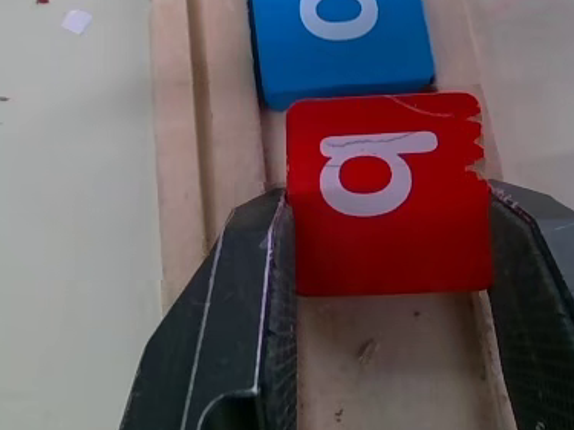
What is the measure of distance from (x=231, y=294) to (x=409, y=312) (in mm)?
43

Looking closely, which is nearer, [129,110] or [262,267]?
[262,267]

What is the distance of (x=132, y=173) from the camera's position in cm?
11.0

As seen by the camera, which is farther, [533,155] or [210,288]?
[533,155]

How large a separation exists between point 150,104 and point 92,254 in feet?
0.095

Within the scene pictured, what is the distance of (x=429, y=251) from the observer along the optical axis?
9.1 centimetres

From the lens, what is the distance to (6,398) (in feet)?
0.337

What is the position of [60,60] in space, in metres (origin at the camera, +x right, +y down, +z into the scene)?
(-0.043, -0.029, 0.114)

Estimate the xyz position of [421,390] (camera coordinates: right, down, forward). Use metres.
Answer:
(0.022, 0.028, 0.100)

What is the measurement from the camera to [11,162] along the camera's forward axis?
0.364ft

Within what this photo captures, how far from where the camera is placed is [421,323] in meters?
0.103

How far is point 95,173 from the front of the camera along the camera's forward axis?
0.110 metres

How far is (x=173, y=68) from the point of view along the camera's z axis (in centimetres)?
11.0

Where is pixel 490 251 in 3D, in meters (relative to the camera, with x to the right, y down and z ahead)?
(0.031, 0.006, 0.090)

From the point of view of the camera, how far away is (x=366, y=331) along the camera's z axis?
0.337ft

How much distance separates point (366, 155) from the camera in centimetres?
9.5

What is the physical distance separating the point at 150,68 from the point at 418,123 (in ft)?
0.171

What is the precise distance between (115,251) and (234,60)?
4.0cm

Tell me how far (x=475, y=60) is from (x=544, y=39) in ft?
0.054

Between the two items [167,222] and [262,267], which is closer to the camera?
[262,267]
